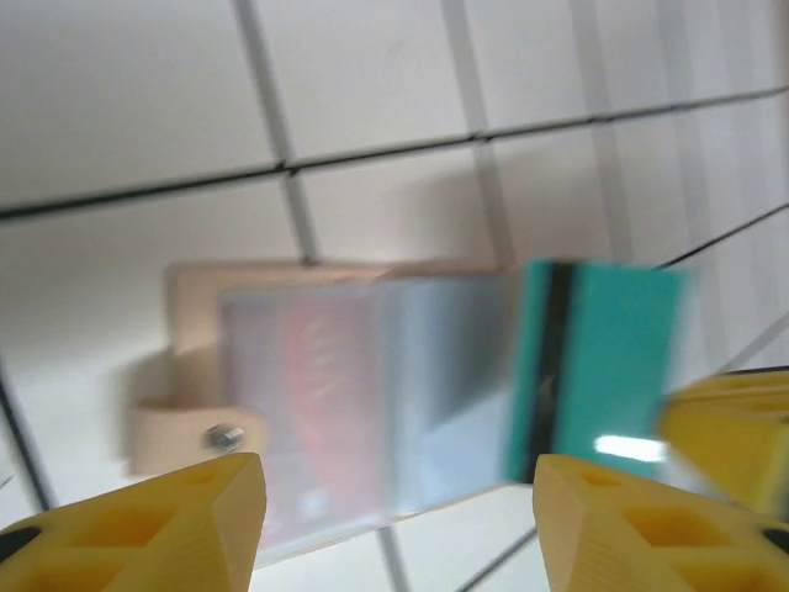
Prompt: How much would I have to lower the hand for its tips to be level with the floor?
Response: 0.091 m

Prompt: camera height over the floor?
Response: 0.169 m

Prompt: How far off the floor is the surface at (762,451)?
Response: 0.110 m

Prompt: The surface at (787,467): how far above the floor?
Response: 0.115 m

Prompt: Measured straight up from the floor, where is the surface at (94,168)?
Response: 0.000 m

